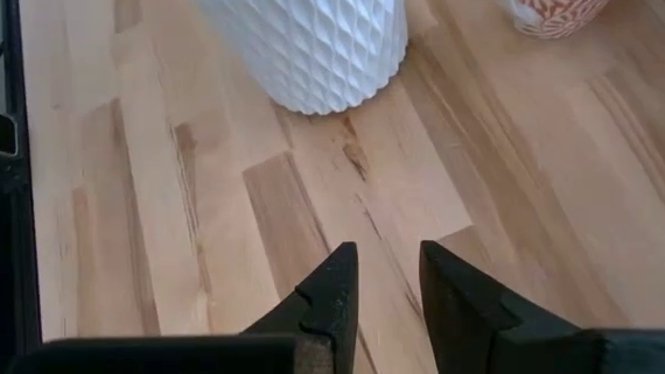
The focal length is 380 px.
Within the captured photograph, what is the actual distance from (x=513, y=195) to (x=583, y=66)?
9.9cm

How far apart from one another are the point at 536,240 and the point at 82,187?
0.344 meters

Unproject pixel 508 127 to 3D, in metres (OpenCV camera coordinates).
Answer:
(0.114, -0.039, 0.239)

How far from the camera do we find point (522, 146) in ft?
0.764

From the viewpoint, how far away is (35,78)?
0.380m

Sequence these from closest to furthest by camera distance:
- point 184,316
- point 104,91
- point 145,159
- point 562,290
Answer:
point 562,290, point 184,316, point 145,159, point 104,91

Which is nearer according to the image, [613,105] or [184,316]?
[613,105]

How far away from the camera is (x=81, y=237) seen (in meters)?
0.308

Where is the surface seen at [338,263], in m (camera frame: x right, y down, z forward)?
(0.002, 0.018, 0.088)

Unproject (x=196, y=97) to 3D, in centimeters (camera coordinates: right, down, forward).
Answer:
(-11.0, -7.3, 31.8)

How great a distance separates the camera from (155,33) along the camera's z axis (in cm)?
35.3

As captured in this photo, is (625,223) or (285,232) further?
(285,232)

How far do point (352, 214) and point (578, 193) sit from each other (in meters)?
0.138

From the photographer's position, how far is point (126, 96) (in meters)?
0.340

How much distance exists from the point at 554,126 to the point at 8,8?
1.792 ft

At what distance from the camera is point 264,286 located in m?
0.254

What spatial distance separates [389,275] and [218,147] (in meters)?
0.162

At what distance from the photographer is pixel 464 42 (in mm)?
266

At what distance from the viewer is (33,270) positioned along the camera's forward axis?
0.311 m

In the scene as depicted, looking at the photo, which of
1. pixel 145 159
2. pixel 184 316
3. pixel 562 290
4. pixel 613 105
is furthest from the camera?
pixel 145 159

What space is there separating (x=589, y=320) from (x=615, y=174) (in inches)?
3.43

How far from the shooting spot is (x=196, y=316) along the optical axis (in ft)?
0.856
